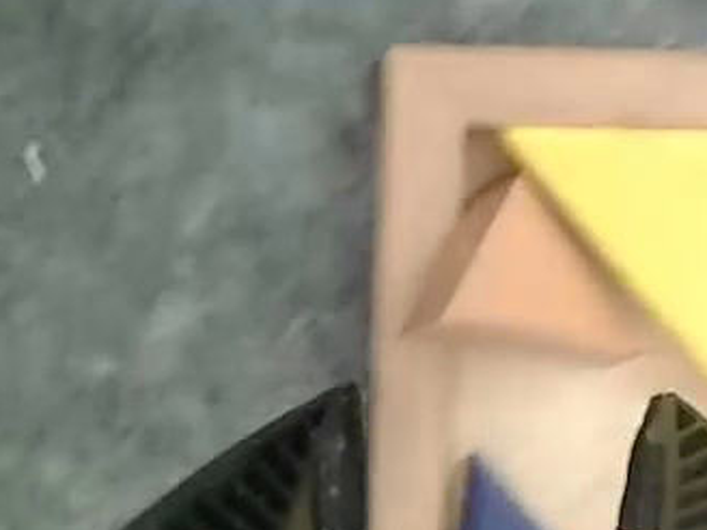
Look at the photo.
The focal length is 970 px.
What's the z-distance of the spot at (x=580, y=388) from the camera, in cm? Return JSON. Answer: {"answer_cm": 14.4}
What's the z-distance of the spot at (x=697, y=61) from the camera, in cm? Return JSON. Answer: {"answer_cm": 12.7}
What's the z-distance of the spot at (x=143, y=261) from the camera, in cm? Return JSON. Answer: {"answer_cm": 13.5}
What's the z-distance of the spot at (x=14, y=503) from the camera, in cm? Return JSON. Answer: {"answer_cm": 14.3}
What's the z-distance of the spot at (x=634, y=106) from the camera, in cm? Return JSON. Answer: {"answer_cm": 12.7}
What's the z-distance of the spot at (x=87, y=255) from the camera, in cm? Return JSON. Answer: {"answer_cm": 13.5}
